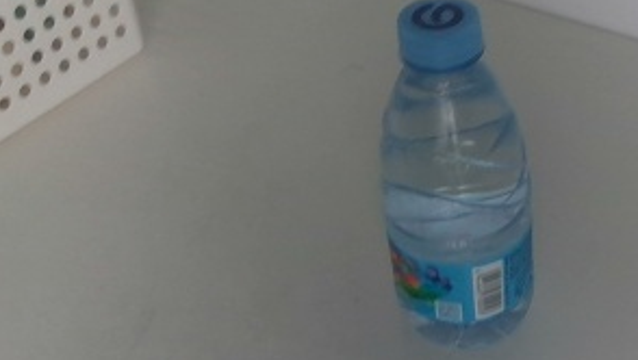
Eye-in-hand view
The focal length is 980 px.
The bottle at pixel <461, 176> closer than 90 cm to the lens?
Yes.
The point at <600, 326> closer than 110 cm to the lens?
Yes.
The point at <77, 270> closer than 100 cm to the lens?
Yes.
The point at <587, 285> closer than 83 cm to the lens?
Yes.
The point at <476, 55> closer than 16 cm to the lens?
No.
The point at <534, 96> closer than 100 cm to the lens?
Yes.
